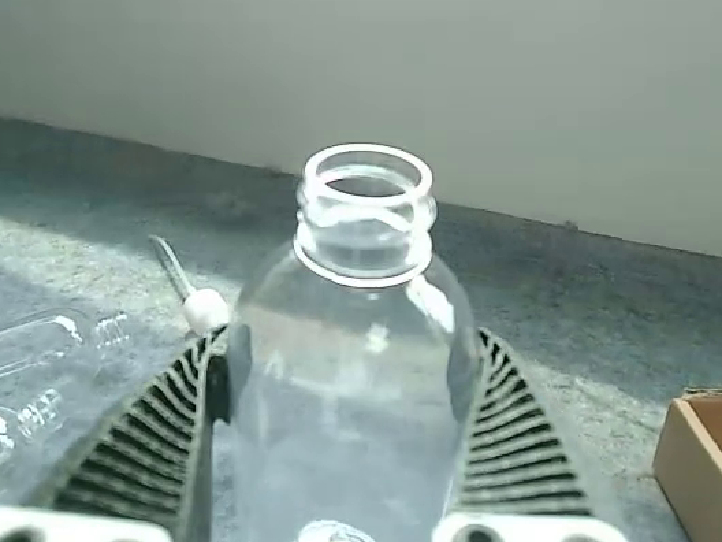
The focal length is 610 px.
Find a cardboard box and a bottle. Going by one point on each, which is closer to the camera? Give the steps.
Cardboard box: pixel (703, 463), depth ≈ 22.4 cm
Bottle: pixel (357, 357), depth ≈ 9.9 cm
Depths: 9.9 < 22.4
Closer to the camera: bottle
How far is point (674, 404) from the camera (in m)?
0.244
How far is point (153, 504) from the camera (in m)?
0.082
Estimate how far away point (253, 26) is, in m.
0.493
